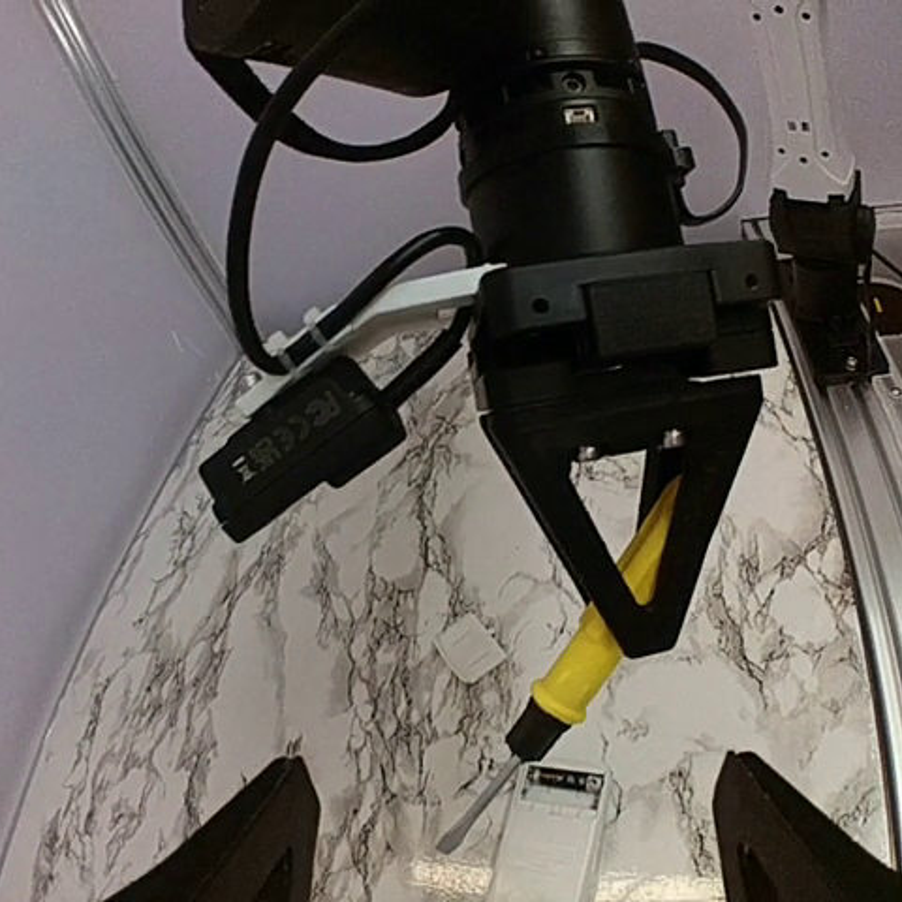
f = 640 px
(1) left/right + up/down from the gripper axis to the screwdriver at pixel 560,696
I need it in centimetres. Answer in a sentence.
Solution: The in-plane displacement from the gripper axis to the screwdriver at pixel 560,696 amounts to 1.4 centimetres right and 4.4 centimetres down.
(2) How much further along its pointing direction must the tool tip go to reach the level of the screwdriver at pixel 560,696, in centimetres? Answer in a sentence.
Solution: Along where the gripper points, the separation between its tips and the screwdriver at pixel 560,696 is 6.8 centimetres.
